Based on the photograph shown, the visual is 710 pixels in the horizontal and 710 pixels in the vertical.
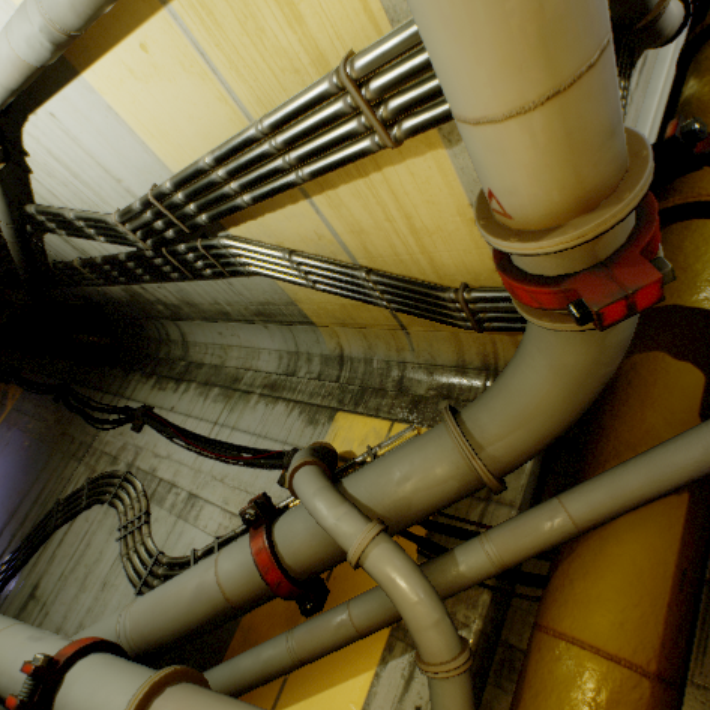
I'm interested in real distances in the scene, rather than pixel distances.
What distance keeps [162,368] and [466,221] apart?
5386 mm

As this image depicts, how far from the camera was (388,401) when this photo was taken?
4.41 metres

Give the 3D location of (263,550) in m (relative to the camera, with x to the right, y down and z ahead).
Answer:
(-0.63, 1.34, 3.17)

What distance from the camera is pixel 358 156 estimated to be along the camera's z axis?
100 inches

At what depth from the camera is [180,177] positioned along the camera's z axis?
333 centimetres

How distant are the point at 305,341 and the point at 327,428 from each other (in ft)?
3.51

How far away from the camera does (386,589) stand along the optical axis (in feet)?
8.76

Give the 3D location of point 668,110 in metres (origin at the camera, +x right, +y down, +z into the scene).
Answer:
(3.17, -2.47, 5.32)

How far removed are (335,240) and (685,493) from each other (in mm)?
2650

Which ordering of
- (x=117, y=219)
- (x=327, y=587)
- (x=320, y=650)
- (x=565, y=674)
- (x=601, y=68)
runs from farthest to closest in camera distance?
(x=117, y=219) → (x=327, y=587) → (x=320, y=650) → (x=565, y=674) → (x=601, y=68)

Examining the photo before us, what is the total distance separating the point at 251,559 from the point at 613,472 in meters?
2.37

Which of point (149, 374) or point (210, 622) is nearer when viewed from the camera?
point (210, 622)

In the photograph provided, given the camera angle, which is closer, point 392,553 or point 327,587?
point 392,553

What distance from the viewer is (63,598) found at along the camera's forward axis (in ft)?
17.0

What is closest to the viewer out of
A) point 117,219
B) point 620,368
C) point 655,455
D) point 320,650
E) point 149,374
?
point 655,455

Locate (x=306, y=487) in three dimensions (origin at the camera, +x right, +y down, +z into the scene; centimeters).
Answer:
(-33, 89, 313)

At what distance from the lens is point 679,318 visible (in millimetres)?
3254

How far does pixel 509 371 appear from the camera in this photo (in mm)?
2893

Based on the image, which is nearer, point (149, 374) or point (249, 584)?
point (249, 584)

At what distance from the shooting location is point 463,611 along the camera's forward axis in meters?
3.09

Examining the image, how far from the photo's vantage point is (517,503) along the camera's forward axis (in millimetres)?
3329

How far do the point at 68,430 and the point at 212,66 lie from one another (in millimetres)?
6714

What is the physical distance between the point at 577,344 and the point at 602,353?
5.7 inches
